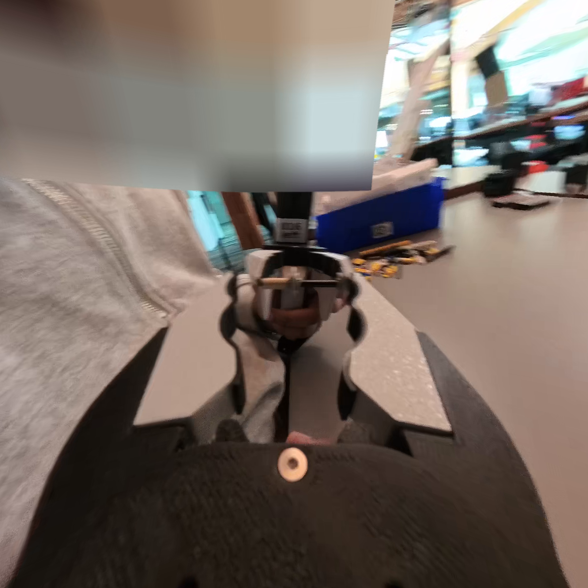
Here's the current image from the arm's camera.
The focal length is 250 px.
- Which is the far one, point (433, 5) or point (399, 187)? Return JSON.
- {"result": "point (433, 5)"}
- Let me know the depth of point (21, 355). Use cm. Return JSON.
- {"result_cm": 13.4}
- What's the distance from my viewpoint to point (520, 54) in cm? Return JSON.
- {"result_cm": 426.0}
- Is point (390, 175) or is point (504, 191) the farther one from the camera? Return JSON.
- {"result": "point (504, 191)"}
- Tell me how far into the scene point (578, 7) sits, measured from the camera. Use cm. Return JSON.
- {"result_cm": 380.4}
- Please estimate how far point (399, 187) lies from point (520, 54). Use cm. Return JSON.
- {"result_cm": 655.1}
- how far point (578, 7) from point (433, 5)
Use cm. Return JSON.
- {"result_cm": 210.4}
